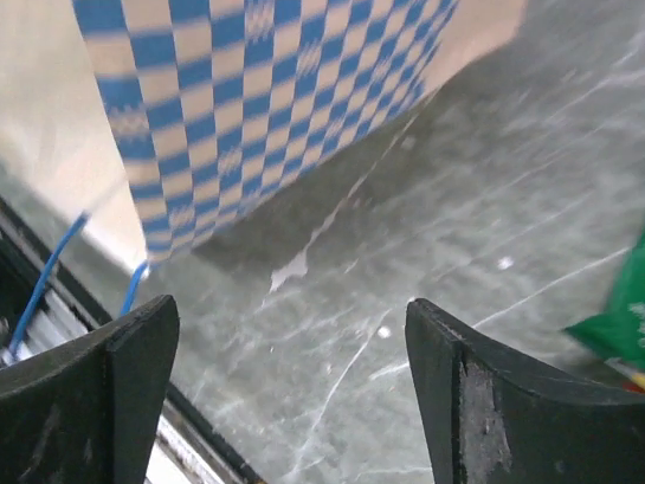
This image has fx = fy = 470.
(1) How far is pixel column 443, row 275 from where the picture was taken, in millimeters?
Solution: Roughly 326 millimeters.
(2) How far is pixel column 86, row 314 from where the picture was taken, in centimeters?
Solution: The depth is 37.7 centimeters.
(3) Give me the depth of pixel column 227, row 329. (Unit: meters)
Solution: The depth is 0.348 meters.
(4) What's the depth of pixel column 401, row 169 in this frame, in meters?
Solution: Its depth is about 0.349 meters.
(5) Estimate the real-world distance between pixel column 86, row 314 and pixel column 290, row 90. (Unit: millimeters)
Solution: About 278 millimeters, straight-line.
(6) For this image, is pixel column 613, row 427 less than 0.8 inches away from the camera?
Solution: no
